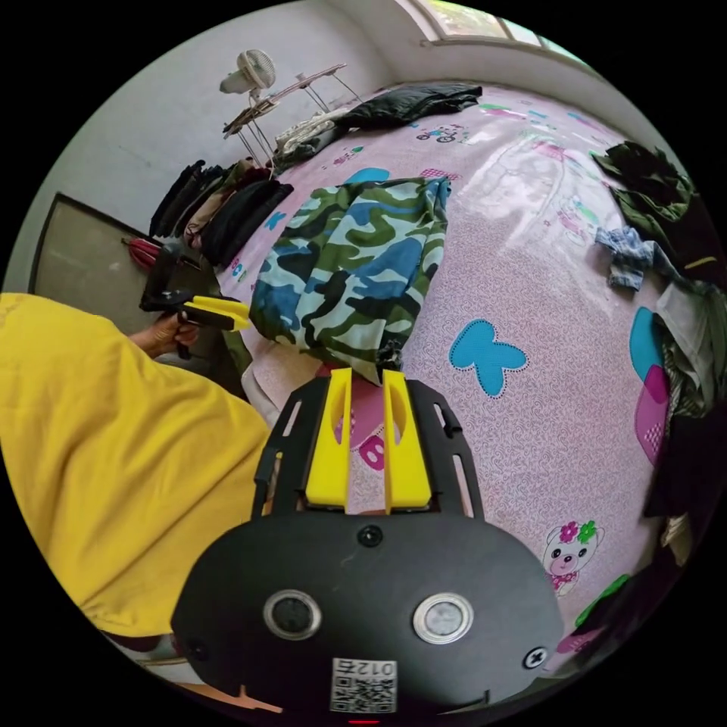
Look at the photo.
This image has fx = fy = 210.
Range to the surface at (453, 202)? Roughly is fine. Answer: Around 0.29 m.
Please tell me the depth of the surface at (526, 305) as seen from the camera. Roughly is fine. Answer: Around 0.21 m.
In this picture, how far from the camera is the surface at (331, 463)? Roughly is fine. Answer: Around 0.07 m.
